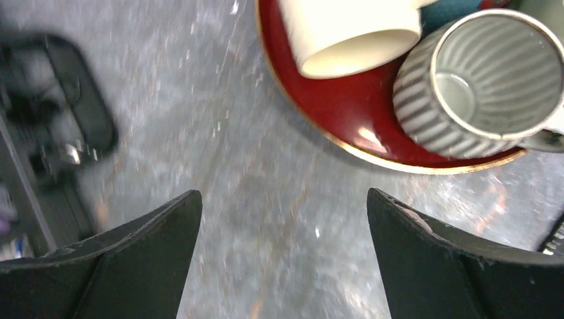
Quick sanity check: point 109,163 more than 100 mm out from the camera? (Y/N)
Y

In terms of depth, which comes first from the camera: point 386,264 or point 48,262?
point 48,262

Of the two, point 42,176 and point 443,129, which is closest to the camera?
point 443,129

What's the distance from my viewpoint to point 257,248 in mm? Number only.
257

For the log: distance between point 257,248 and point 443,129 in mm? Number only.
177

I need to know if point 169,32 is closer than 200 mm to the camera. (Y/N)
N

